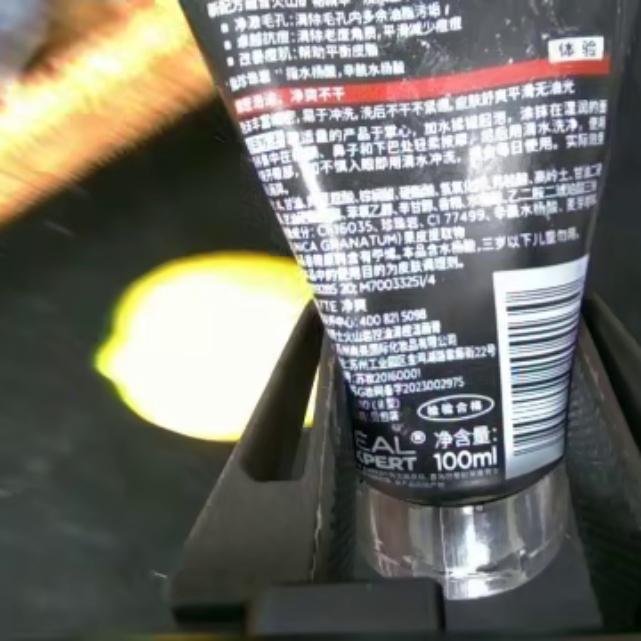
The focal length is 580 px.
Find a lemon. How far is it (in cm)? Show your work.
Pixel: (207, 349)
Endpoints: (151, 422), (236, 253)
Apparent size = √((236 - 151)² + (422 - 253)²) = 189 px
True size ≈ 6.3 cm
Distance from the camera = focal length · true size / apparent size = 580 · 6.3 / 189 = 19.3 cm
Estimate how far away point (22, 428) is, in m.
0.241
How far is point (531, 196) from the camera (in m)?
0.080
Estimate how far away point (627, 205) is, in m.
0.221
